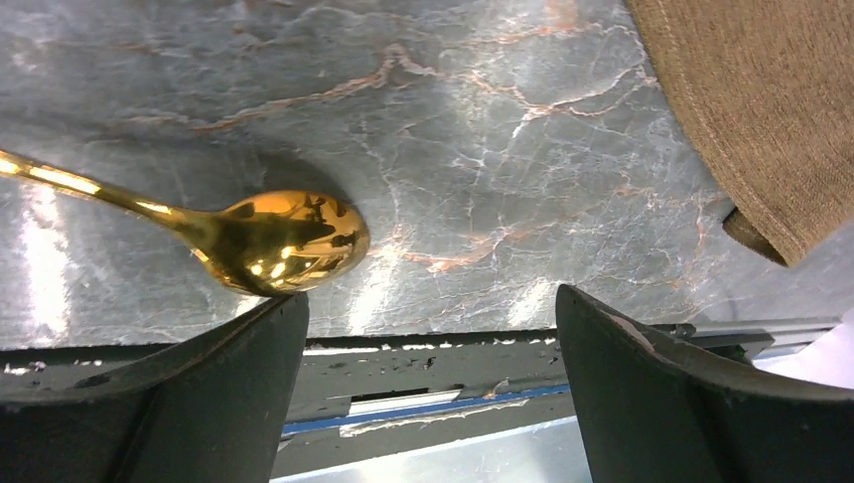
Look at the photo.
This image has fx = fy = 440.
Which is closer to the gripper's fingertips, the brown napkin seen at (751, 55) or the gold spoon seen at (274, 246)?

gold spoon

